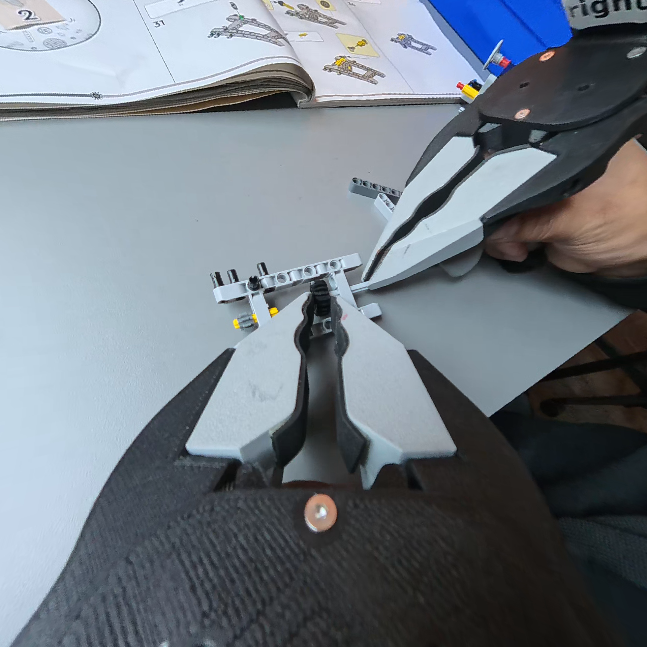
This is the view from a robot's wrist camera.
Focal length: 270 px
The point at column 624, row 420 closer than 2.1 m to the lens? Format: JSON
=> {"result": true}
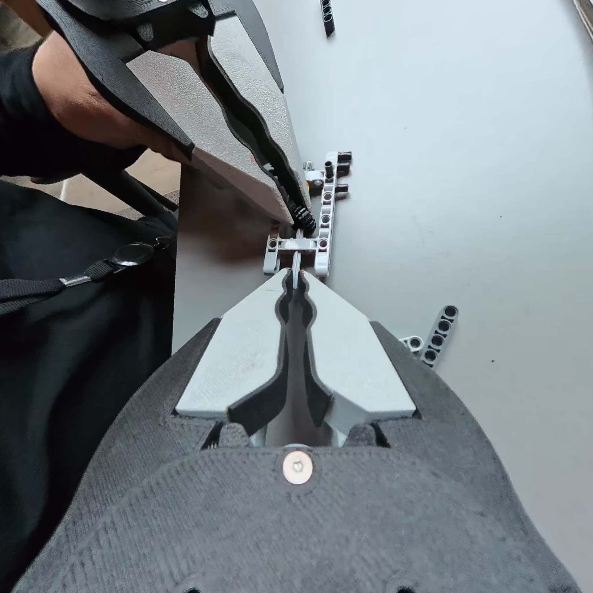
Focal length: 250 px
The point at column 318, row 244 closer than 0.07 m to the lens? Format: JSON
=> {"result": false}
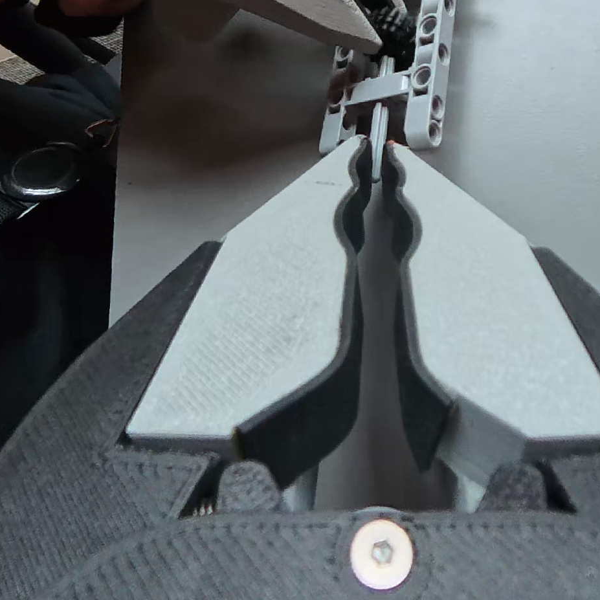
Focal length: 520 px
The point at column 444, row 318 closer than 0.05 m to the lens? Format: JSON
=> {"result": false}
